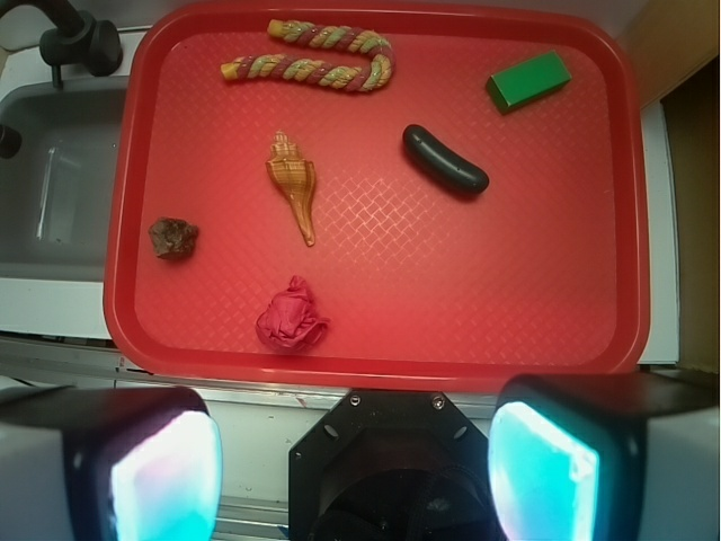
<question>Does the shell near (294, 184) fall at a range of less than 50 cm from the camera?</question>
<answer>Yes</answer>
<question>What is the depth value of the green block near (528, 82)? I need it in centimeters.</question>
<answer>28.9 cm</answer>
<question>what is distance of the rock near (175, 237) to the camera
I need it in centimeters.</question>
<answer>27.2 cm</answer>
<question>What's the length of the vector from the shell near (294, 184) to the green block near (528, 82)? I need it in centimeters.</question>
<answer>20.6 cm</answer>
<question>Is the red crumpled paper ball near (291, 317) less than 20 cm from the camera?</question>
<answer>No</answer>
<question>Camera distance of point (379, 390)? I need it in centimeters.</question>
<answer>27.7 cm</answer>
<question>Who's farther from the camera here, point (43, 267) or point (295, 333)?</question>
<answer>Point (43, 267)</answer>
